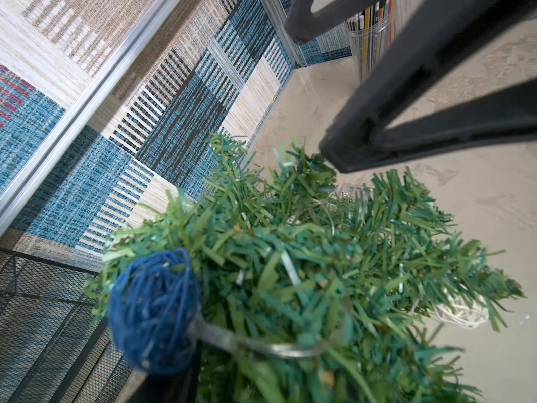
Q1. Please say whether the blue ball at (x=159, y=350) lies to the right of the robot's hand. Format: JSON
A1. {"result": false}

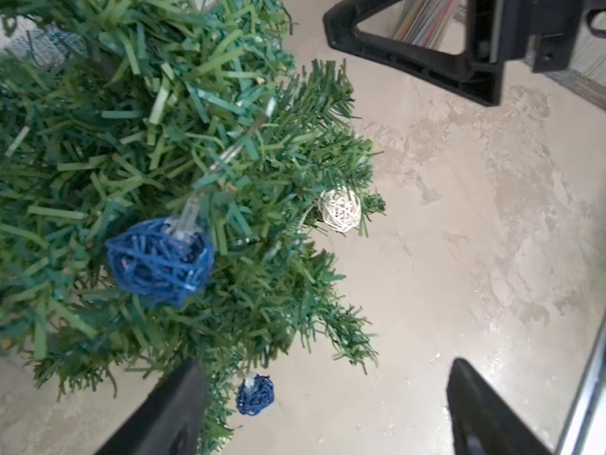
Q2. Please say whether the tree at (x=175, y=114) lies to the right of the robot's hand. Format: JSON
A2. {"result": false}

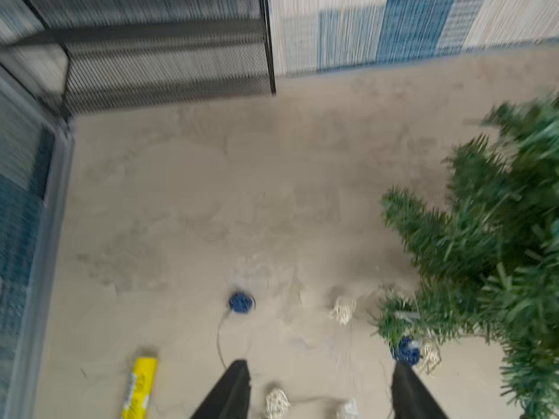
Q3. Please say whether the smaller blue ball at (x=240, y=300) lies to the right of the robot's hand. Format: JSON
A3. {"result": false}

